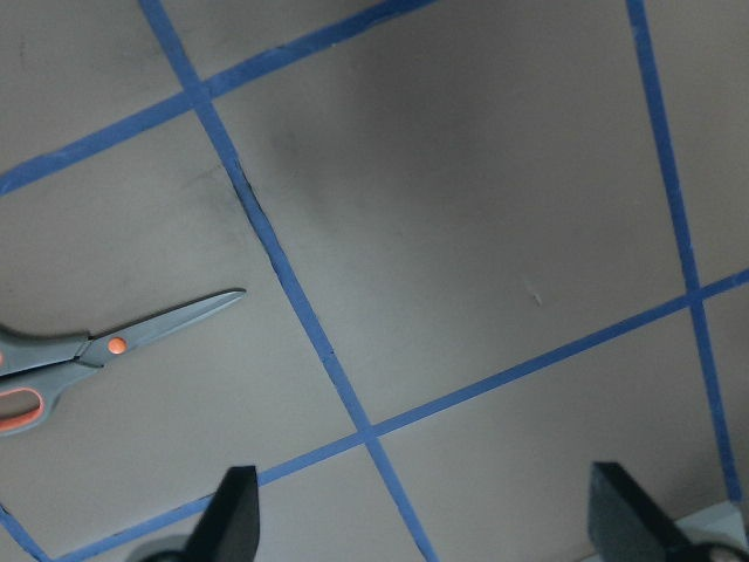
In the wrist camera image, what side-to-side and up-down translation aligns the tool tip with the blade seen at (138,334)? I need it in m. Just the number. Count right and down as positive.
[-0.16, -0.01]

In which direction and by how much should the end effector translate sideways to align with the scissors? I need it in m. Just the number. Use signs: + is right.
-0.21

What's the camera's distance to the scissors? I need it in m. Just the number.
0.32

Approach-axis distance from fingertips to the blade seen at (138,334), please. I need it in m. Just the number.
0.17

